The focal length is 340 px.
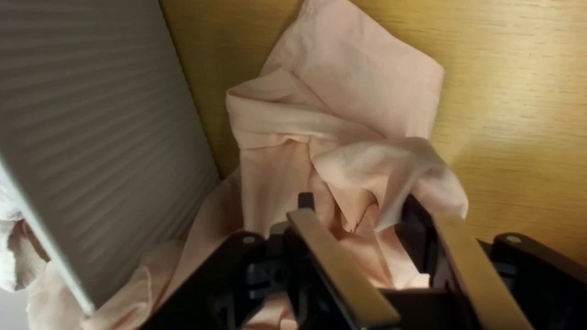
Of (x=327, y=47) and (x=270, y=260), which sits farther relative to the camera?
(x=327, y=47)

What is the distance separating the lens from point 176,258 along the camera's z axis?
0.173 meters

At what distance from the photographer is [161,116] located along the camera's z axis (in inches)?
8.64

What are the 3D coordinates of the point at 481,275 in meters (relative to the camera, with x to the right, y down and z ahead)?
(0.051, 0.030, 0.093)

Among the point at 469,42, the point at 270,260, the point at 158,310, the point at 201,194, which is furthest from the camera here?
the point at 201,194

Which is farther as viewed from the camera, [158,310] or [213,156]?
[213,156]

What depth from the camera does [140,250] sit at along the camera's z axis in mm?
174

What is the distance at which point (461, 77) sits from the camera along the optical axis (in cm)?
22.5

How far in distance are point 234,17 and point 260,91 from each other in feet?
0.183

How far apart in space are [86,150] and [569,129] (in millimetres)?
292

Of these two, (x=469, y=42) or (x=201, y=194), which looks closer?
(x=469, y=42)

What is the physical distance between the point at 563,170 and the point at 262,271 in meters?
0.245

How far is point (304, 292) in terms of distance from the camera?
10.2 centimetres

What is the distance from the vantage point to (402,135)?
0.227 meters

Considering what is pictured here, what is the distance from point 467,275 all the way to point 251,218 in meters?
0.142

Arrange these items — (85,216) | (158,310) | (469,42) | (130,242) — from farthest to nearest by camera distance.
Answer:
(469,42), (130,242), (85,216), (158,310)

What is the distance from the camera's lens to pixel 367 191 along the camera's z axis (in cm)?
19.2

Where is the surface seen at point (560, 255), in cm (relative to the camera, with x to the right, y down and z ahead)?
(9.0, 3.0, 11.4)

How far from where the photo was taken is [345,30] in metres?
0.216

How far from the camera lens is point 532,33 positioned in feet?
0.683

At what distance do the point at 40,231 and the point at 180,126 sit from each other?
127 millimetres

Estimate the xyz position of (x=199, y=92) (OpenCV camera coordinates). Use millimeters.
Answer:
(-74, -57, 259)

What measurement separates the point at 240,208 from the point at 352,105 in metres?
0.105
